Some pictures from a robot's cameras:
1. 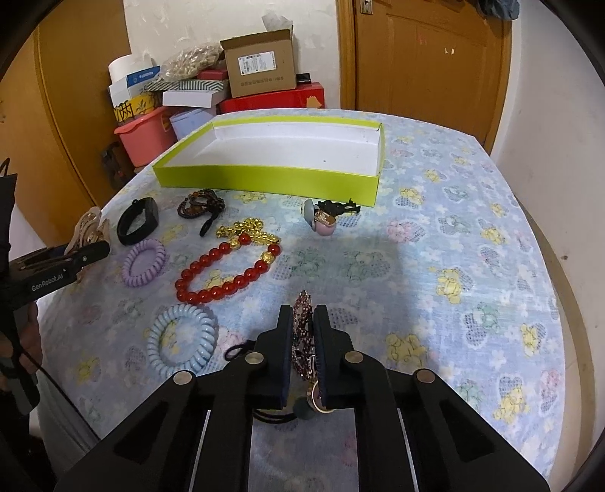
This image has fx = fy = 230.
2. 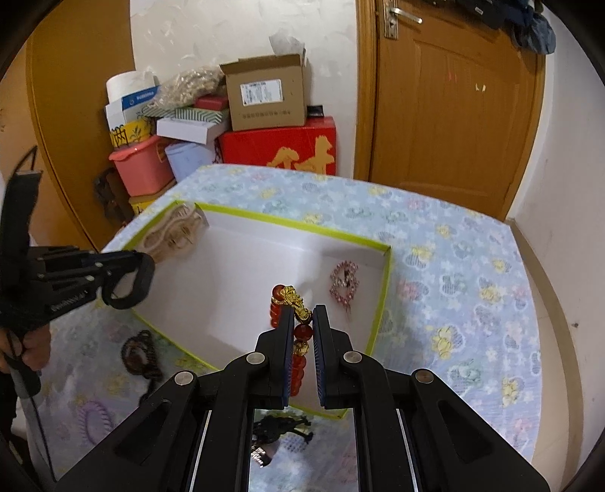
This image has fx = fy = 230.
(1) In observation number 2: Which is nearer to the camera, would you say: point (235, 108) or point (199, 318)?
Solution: Point (199, 318) sits closer.
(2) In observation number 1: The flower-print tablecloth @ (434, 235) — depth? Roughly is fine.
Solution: Close to 18 centimetres.
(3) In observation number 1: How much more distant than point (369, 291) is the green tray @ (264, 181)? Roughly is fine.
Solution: by 7 centimetres
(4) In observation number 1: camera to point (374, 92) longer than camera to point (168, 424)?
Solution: Yes.
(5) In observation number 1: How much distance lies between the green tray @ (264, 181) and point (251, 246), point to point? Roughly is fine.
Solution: ~7 centimetres
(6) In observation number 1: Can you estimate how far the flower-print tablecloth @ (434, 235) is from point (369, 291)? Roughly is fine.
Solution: About 8 centimetres apart.
